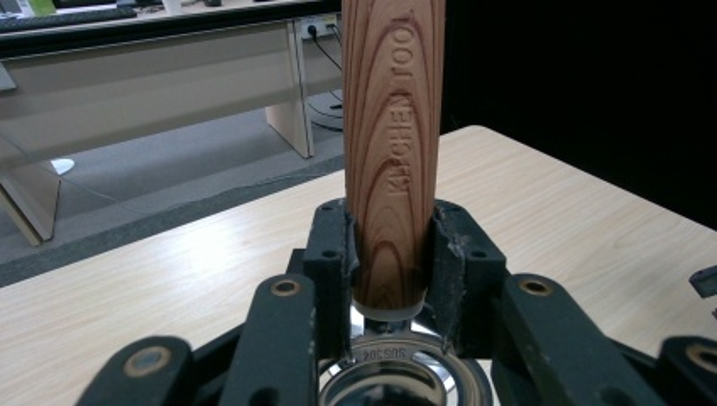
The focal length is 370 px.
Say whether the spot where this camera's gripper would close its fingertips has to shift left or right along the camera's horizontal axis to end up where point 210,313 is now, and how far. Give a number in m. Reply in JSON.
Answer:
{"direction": "left", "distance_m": 0.165}

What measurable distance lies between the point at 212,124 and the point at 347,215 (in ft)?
8.456

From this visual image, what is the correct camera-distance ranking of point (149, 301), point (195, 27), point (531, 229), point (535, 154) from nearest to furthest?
point (149, 301)
point (531, 229)
point (535, 154)
point (195, 27)

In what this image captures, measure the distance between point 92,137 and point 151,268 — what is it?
50.95 inches

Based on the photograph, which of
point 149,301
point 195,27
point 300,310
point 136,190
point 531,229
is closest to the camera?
point 300,310

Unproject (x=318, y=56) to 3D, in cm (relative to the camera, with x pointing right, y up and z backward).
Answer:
(-19.6, 71.7, -179.1)

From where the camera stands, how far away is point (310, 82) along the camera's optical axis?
184.1 centimetres

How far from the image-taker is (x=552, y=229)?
1.579 feet

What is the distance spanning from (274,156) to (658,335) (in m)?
1.931

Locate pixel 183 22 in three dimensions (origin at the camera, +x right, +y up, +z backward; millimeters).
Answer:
(-494, 509, -1028)

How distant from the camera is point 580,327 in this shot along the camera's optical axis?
6.0 cm

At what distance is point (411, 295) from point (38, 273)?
5.813 ft

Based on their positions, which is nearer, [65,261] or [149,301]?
[149,301]

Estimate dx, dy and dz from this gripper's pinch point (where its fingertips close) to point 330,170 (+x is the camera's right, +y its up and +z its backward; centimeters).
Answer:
(-16.0, 18.5, -184.7)

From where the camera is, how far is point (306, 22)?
1.627m

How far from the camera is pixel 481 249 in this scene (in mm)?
81

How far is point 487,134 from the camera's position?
70.6 centimetres

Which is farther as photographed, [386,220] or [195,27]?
[195,27]

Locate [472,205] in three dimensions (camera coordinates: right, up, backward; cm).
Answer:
(16.3, -0.3, -52.7)

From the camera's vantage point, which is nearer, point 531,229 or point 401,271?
point 401,271

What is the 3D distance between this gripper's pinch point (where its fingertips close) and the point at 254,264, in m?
0.361

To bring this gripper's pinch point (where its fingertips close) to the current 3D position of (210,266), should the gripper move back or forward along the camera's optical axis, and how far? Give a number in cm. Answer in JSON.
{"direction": "forward", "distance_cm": 32.6}

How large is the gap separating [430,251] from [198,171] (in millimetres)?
2050

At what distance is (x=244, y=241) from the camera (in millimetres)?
475

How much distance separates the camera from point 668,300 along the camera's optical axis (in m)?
0.387

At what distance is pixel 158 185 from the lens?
1851 mm

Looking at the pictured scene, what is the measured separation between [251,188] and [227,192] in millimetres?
113
